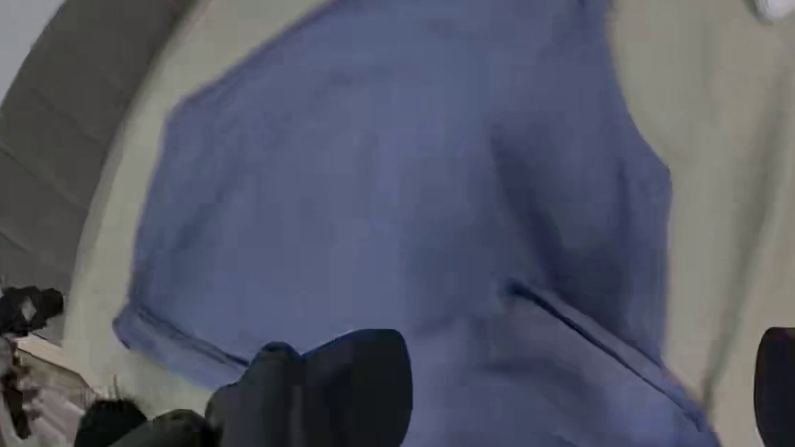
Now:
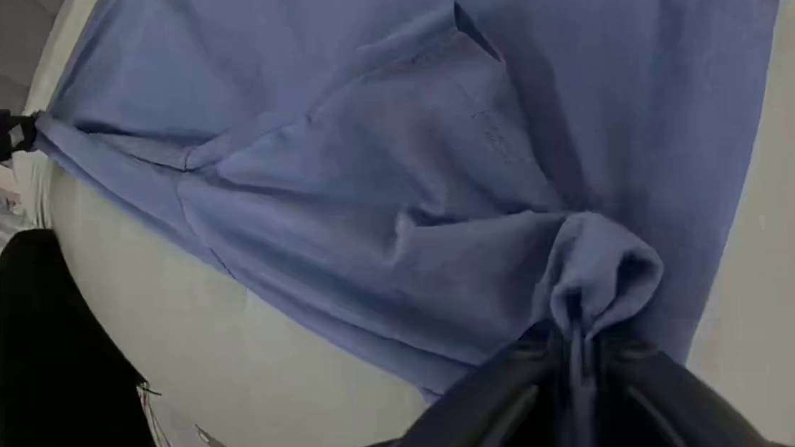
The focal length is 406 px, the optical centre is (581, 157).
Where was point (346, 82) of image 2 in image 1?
[394, 278]
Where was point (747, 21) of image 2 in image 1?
[610, 190]
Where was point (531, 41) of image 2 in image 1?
[493, 235]
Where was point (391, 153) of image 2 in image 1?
[430, 314]
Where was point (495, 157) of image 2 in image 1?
[487, 305]
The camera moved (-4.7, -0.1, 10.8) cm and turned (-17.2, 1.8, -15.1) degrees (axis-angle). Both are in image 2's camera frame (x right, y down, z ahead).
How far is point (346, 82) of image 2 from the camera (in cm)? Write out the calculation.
Same point in image 1: (394, 278)
Lens distortion: too large to triangulate
Estimated depth ≈ 14.2 cm
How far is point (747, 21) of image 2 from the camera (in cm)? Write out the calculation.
Same point in image 1: (610, 190)
Lens distortion: too large to triangulate
Estimated depth ≈ 13.7 cm
